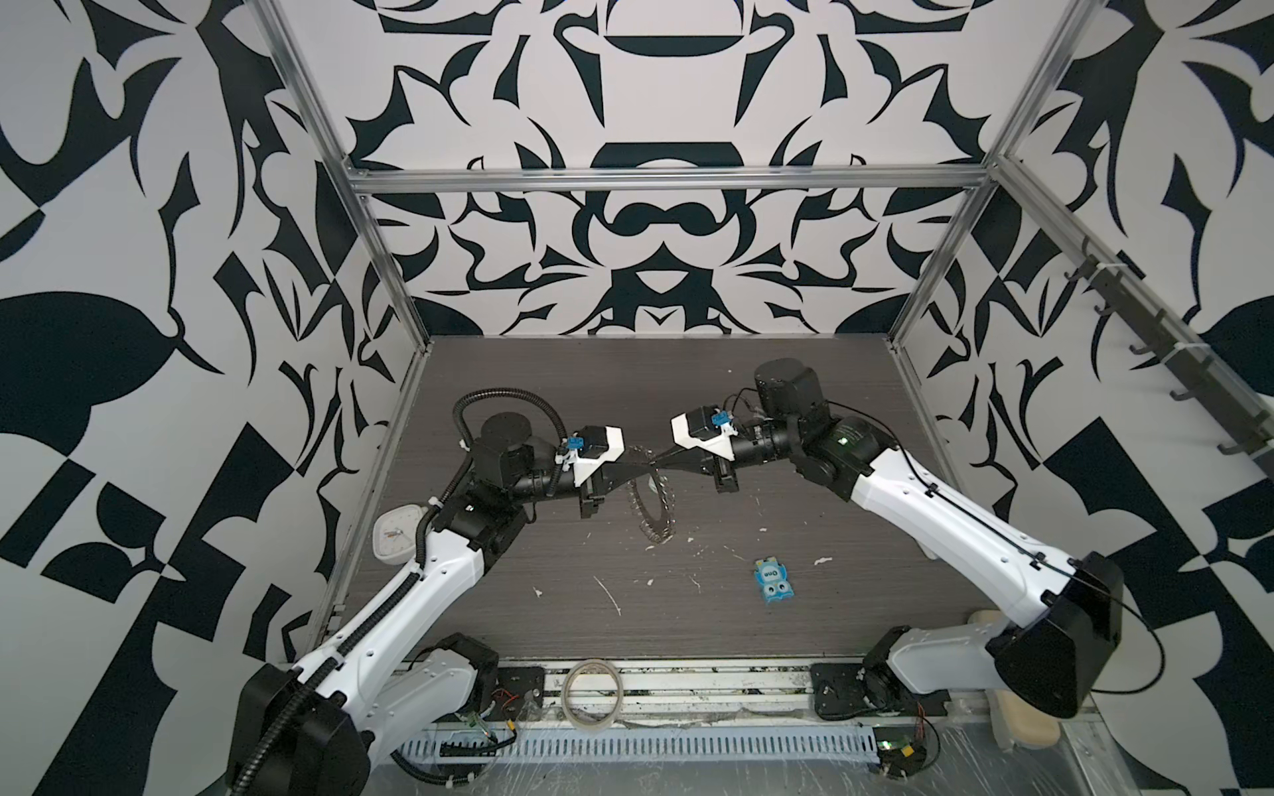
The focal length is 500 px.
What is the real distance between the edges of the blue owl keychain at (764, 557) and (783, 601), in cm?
7.5
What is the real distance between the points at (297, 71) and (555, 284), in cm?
56.0
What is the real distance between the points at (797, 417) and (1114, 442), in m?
0.511
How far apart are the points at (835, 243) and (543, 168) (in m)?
0.624
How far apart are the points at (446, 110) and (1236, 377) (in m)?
1.144
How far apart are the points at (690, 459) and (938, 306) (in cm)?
84.4
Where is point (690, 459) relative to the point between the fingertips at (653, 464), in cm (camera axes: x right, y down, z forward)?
4.5, -1.2, -4.1
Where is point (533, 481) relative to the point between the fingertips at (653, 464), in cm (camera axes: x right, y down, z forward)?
-14.8, 1.5, -4.4
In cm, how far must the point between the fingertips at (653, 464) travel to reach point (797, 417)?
19.6
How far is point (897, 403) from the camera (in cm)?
114.4
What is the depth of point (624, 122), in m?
0.885
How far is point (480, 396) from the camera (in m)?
0.494
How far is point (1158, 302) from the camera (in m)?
0.647
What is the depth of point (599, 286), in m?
1.153
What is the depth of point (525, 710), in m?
0.733
